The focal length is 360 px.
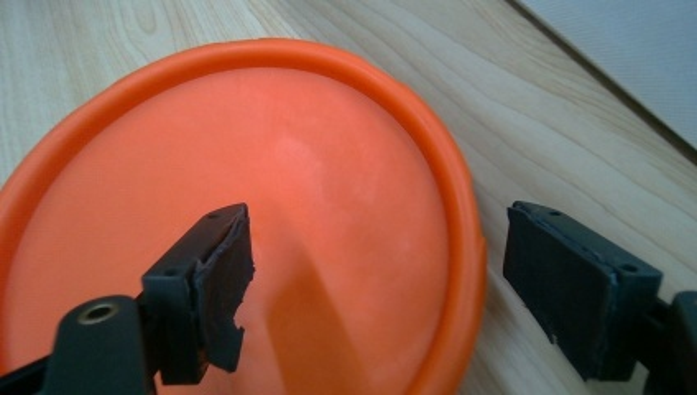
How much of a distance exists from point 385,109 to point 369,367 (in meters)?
0.08

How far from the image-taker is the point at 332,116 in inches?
5.02

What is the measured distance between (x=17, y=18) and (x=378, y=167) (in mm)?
223

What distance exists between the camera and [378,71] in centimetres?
12.4

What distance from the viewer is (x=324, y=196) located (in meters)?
0.11

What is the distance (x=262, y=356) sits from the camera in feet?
0.29

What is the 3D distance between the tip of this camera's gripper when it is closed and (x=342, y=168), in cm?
1.9

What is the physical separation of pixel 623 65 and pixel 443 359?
4.82 inches

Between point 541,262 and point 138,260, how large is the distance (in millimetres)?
106

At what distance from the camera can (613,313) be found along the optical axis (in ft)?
0.20

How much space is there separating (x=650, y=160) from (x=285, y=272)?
12.9 cm

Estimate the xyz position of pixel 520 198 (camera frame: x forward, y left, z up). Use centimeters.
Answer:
(12.2, -5.9, 0.0)

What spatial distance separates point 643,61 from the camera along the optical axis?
11.9 centimetres

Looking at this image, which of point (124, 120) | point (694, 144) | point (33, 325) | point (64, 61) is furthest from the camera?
point (64, 61)

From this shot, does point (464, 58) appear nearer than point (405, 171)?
No

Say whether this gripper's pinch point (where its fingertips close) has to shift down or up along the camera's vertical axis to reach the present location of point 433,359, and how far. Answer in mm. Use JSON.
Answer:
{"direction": "down", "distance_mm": 30}

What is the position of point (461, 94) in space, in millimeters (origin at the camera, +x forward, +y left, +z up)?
(144, -46, 41)

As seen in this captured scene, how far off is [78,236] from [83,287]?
0.77 inches

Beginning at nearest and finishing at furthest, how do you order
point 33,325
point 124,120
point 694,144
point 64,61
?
point 33,325 < point 694,144 < point 124,120 < point 64,61

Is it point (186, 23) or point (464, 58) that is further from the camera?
point (186, 23)

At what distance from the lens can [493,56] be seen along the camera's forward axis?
0.494ft

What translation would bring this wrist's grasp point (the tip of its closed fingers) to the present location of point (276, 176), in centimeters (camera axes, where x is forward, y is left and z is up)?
(0.4, 3.2, 1.3)

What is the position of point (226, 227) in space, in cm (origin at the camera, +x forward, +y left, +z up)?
(7.8, 2.7, -0.7)

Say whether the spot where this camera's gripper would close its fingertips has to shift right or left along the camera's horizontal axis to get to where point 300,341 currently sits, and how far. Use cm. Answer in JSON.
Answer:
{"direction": "left", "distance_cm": 2.1}

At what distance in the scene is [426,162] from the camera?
0.11 meters

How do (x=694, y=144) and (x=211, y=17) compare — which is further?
(x=211, y=17)

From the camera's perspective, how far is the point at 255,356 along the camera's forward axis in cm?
8.9
